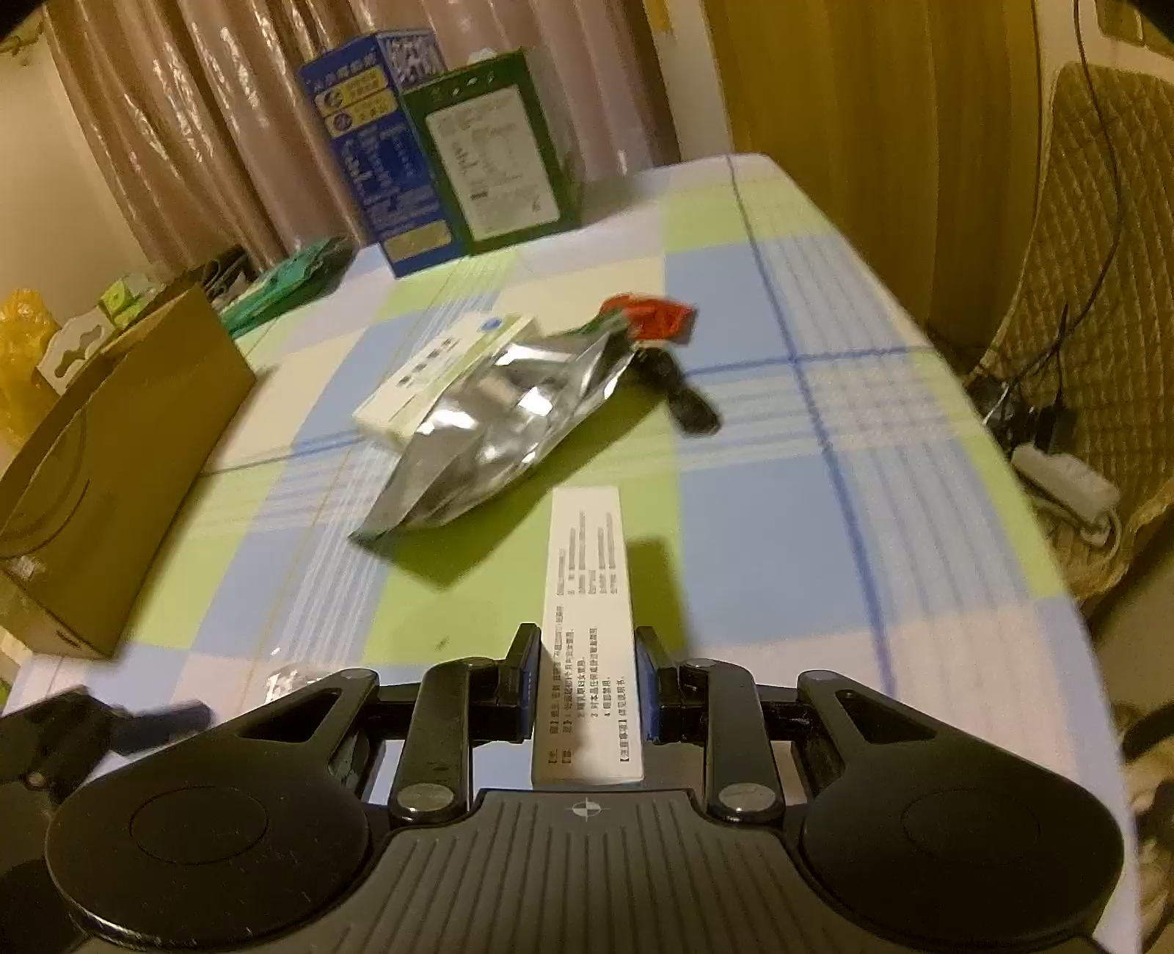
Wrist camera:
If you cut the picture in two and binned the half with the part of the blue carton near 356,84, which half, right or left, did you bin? left
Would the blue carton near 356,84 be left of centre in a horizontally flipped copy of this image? no
